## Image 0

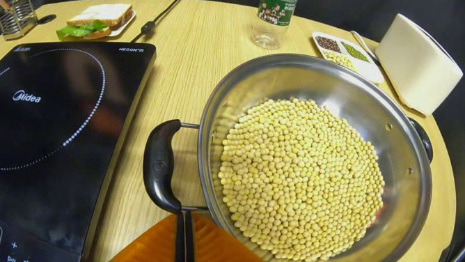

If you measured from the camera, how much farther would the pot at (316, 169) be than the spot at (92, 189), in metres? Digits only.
0.101
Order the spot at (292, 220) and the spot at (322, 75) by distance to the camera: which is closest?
spot at (292, 220)
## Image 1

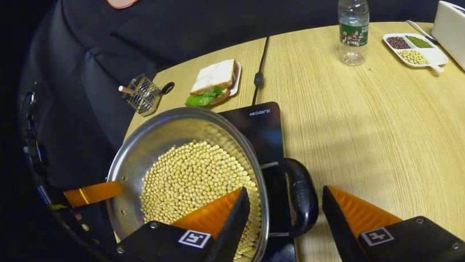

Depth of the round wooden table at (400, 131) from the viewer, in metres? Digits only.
0.162
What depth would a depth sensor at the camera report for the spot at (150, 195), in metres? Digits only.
0.278
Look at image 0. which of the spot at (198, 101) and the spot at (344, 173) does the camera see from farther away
spot at (198, 101)
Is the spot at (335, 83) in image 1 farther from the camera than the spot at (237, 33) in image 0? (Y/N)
N
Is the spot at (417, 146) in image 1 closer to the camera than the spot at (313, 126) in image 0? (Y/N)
Y
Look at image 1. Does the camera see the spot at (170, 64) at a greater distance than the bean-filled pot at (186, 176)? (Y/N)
Y
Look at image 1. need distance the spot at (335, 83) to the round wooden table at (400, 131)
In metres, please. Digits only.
0.141
